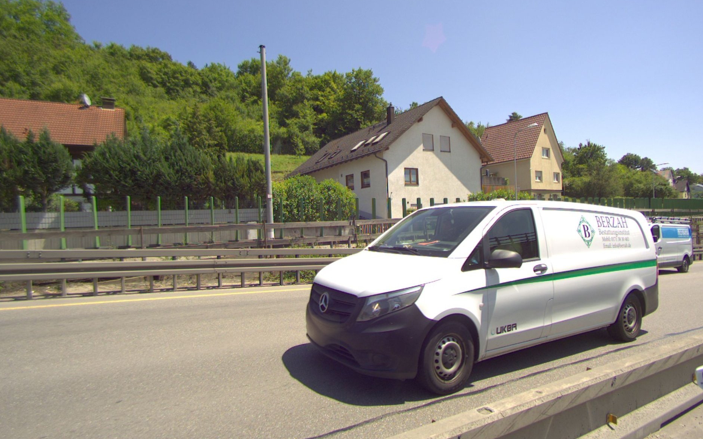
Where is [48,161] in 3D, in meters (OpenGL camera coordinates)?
(-11.75, 2.17, -14.51)

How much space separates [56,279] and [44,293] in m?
0.36

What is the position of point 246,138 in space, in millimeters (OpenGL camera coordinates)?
(-15191, 11232, -53872)

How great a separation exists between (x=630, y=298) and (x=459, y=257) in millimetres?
2779

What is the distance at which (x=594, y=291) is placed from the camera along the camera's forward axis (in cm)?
465

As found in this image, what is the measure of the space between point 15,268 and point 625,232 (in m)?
10.3

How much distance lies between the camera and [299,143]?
187 feet

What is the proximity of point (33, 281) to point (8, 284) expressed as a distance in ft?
1.44

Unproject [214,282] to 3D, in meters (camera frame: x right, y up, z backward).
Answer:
(-3.44, -1.51, -9.30)

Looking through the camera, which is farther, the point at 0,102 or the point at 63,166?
the point at 0,102

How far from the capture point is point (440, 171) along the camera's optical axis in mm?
30936

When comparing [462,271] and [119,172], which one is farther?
[119,172]

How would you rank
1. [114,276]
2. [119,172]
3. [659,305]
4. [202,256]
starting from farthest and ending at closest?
[119,172]
[202,256]
[114,276]
[659,305]

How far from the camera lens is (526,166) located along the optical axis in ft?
135

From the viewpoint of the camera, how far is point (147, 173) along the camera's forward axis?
15.7 meters

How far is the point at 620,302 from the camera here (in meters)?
4.93

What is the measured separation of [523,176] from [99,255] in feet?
138

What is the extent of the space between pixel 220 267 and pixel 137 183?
31.5 ft

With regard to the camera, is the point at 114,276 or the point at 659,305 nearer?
the point at 659,305

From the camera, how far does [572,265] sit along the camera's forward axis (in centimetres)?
443

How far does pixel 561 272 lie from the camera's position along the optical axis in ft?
14.0

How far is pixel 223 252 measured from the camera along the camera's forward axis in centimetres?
895

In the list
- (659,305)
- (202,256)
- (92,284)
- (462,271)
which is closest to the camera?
(462,271)
